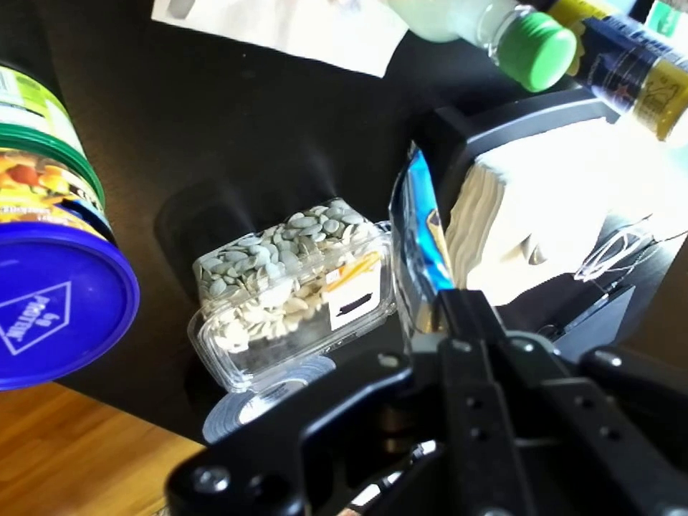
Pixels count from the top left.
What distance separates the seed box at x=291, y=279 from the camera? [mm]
Somewhere near 419 millimeters.
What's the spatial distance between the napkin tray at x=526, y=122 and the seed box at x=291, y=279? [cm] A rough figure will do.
Roughly 25 centimeters.
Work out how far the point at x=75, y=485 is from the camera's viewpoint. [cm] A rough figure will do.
Somewhere near 211 centimeters.
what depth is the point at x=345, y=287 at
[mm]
458 millimeters or so.
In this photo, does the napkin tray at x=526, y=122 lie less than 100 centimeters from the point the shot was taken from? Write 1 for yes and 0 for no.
1
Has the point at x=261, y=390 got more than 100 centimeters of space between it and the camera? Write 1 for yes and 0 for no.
0
